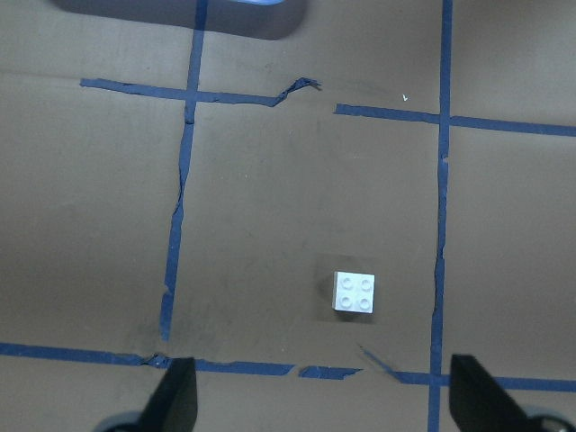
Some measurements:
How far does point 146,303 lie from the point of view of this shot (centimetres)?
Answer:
36.3cm.
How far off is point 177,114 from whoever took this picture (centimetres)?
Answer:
38.5cm.
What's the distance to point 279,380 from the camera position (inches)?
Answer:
14.2in.
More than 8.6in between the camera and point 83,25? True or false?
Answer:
True.
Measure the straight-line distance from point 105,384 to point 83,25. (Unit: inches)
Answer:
12.8in.
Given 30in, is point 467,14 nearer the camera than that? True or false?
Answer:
True.
